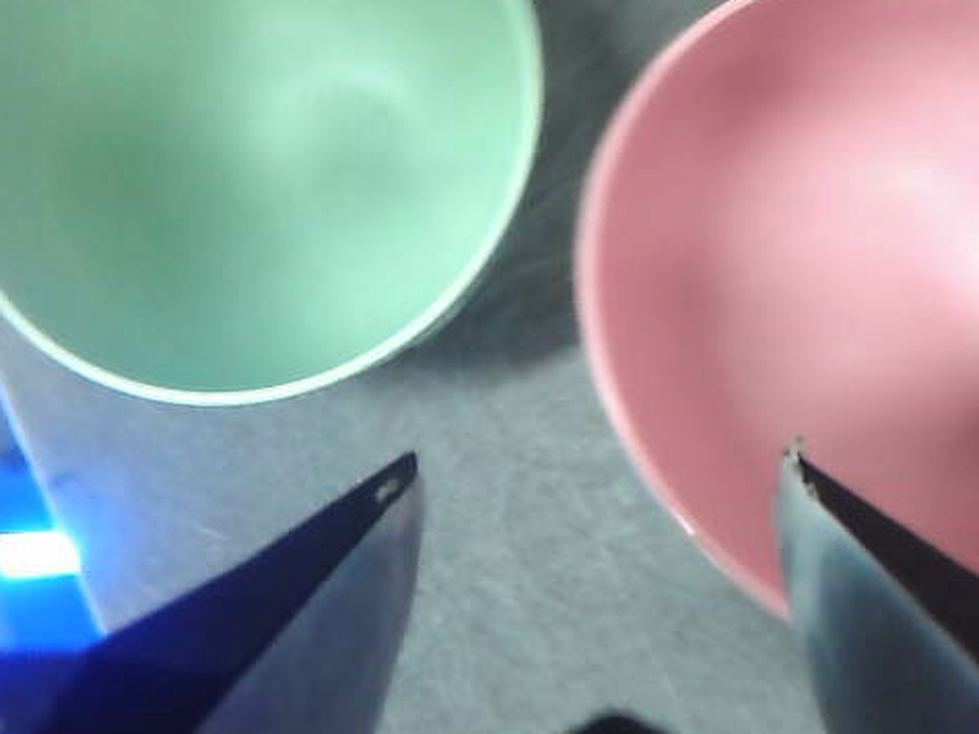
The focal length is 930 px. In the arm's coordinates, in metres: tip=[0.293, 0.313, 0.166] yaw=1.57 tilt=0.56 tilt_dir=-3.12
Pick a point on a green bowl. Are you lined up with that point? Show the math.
Green bowl: at (240, 89)
Spot straight below the gripper: (602, 476)
Offset right in the image ≈ -0.118 m
Offset up in the image ≈ 0.121 m
Image right, in the arm's axes = (cos(yaw), sin(yaw)) = (cos(1.57), sin(1.57)) = (0.001, 1.000)
Image up, in the arm's axes = (-sin(yaw), cos(yaw)) = (-1.000, 0.001)
Move = offset right · image right + offset up · image up = -0.118 · (0.001, 1.000) + 0.121 · (-1.000, 0.001) = (-0.121, -0.118) m
Target = tip + move = (0.293, 0.313) + (-0.121, -0.118) = (0.172, 0.195) m
Distance to move = √((-0.121)² + (-0.118)²) = 0.169 m
Lined up (within 0.02 m)? 0.169 ≥ 0.02, so no
